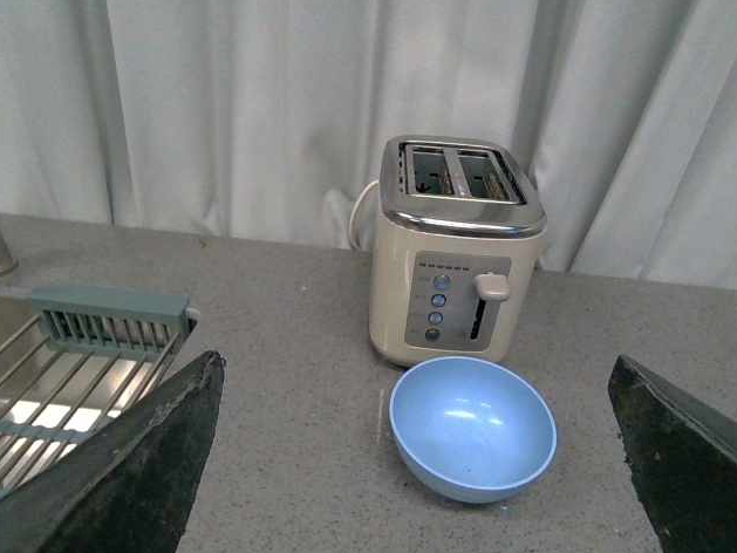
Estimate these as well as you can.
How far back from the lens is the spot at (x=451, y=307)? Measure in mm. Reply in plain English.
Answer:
The spot at (x=451, y=307) has a depth from the camera of 434 mm.
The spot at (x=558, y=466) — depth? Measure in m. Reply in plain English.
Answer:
The distance from the camera to the spot at (x=558, y=466) is 0.410 m.
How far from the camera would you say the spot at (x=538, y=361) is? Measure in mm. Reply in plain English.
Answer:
From the viewpoint of this photo, the spot at (x=538, y=361) is 523 mm away.
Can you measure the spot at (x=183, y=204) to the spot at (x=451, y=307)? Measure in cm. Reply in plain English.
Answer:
The distance separating the spot at (x=183, y=204) and the spot at (x=451, y=307) is roughly 45.4 cm.
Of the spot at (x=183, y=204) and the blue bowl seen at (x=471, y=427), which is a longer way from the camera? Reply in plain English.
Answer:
Looking at the spot at (x=183, y=204) and the blue bowl seen at (x=471, y=427), the one further back is the spot at (x=183, y=204).
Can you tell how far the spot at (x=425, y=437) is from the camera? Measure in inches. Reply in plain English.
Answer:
The camera is separated from the spot at (x=425, y=437) by 16.5 in.
